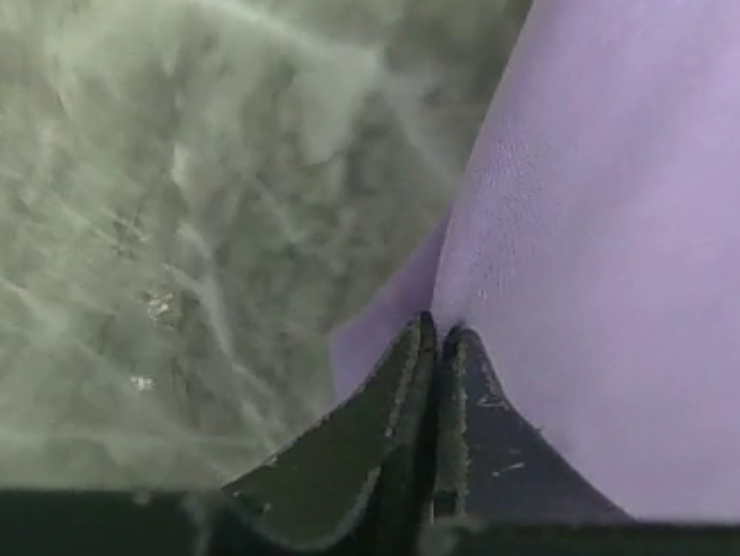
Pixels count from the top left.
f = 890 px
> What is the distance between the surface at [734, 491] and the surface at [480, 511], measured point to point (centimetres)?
Estimated: 14.1 centimetres.
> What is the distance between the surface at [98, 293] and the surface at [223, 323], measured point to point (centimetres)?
Estimated: 2.4 centimetres.
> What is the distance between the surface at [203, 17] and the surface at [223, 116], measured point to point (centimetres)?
Estimated: 2.0 centimetres.
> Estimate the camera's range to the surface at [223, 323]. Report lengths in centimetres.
It's about 18.1 centimetres away.
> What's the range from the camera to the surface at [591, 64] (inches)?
Looks like 7.1 inches.
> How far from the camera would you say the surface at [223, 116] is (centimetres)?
Around 17.9 centimetres.
